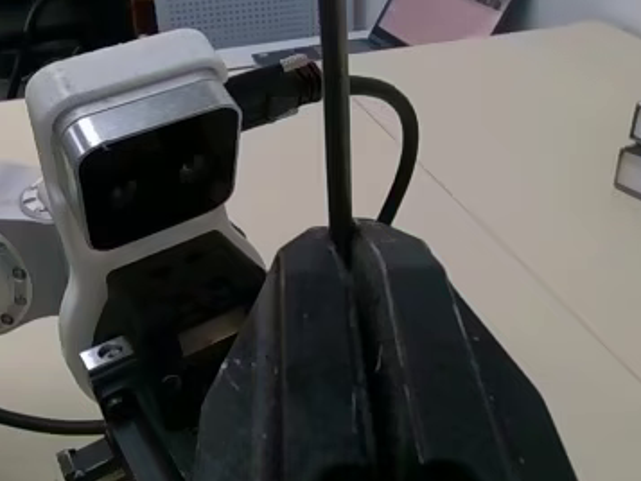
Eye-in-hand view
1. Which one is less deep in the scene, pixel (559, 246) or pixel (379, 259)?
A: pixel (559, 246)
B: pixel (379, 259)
B
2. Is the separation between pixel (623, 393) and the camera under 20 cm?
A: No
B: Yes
A
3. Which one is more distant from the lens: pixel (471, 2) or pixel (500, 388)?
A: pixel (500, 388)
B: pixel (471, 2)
B
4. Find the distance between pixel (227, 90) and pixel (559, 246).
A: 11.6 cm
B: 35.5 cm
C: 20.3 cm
B
